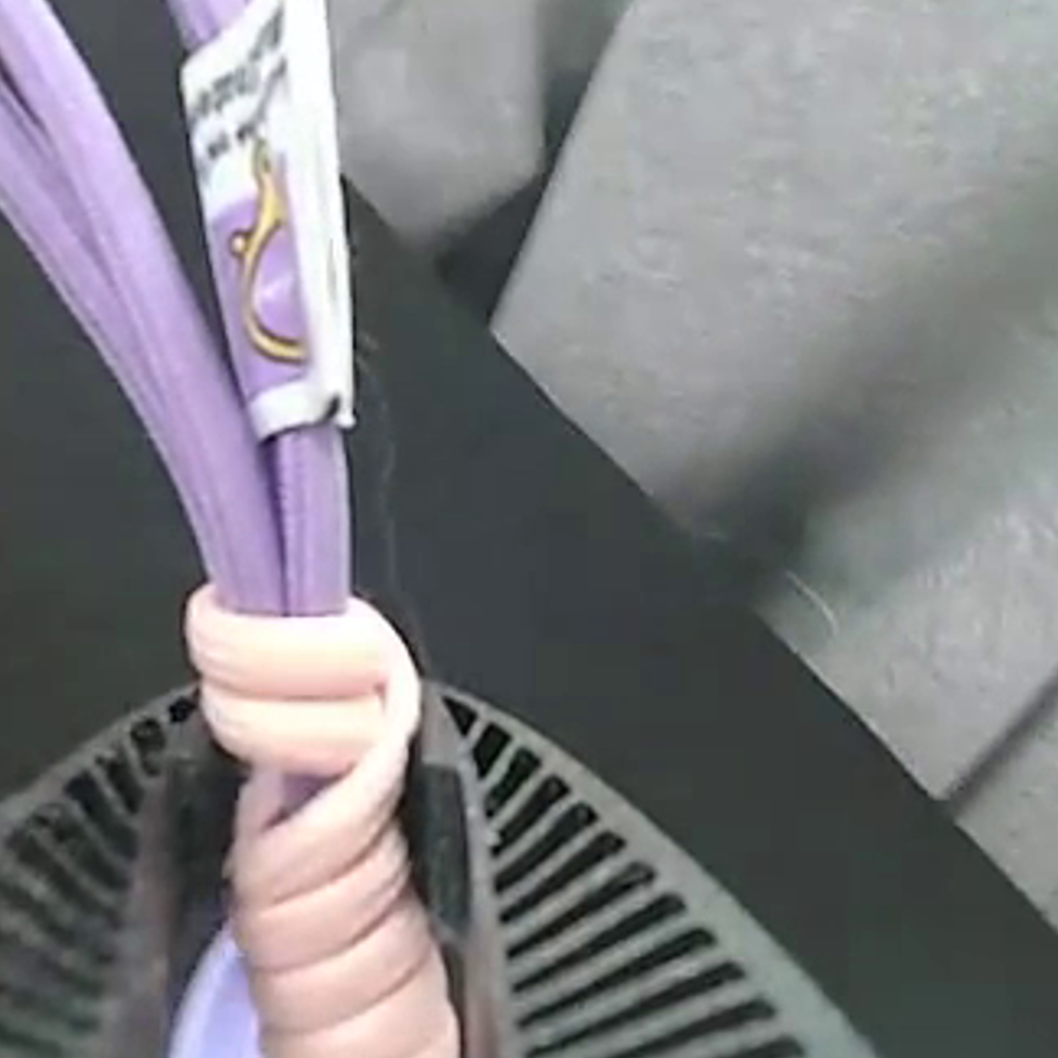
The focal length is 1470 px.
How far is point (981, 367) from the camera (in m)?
0.519
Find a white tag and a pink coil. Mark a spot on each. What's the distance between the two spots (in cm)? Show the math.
White tag: pixel (259, 96), depth ≈ 10.4 cm
Pink coil: pixel (305, 697), depth ≈ 11.9 cm
Gap in the image plane ≈ 4.5 cm
Depth gap = 11.9 - 10.4 = 1.5 cm
Straight-line distance = sqrt(gap in the image plane^2 + depth gap^2) = sqrt(4.5^2 + 1.5^2) = 4.7 cm
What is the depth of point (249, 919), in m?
0.123
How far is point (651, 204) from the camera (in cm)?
56.9
